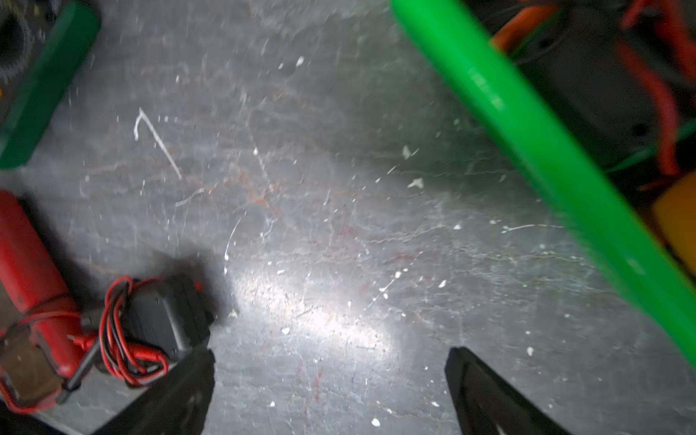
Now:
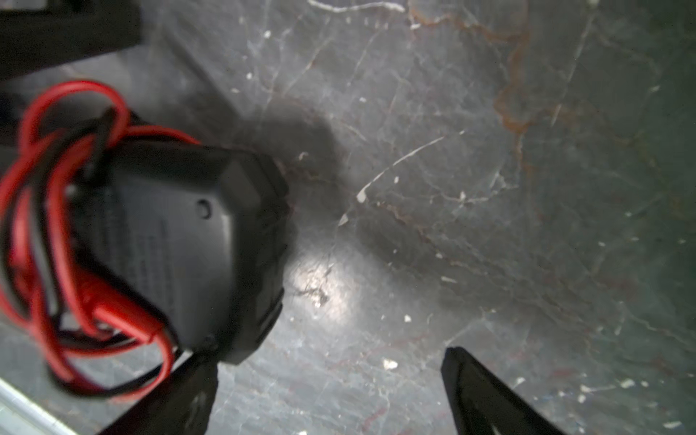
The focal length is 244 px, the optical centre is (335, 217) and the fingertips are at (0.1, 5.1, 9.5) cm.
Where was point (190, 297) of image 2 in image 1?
[164, 336]
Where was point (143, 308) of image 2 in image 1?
[151, 347]
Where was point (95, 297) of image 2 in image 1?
[134, 349]
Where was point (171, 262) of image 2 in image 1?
[153, 325]
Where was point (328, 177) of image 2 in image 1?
[211, 257]
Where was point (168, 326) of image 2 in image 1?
[162, 351]
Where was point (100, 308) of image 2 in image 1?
[137, 353]
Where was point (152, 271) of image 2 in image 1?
[148, 331]
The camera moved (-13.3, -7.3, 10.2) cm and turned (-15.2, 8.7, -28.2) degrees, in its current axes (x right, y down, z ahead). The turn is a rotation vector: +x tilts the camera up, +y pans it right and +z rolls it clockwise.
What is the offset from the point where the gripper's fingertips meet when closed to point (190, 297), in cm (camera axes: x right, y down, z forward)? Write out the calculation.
Match in image 1: (164, 336)
Lens distortion: small, but non-square pixels can throw off triangulation
Depth ≈ 7.9 cm
Right of the camera ≈ -4.7 cm
Down from the camera ≈ 2.4 cm
Offset = (right, down, depth) - fingertips = (-4.7, 2.4, 7.9) - (0.1, 5.1, 9.5) = (-4.8, -2.7, -1.6) cm
Would closing now pinch that exact spot? no
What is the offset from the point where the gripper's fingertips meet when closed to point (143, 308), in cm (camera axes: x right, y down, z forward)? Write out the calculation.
Match in image 1: (151, 347)
Lens distortion: small, but non-square pixels can throw off triangulation
Depth ≈ 8.4 cm
Right of the camera ≈ -6.6 cm
Down from the camera ≈ 2.9 cm
Offset = (right, down, depth) - fingertips = (-6.6, 2.9, 8.4) - (0.1, 5.1, 9.5) = (-6.7, -2.2, -1.1) cm
Would closing now pinch that exact spot? no
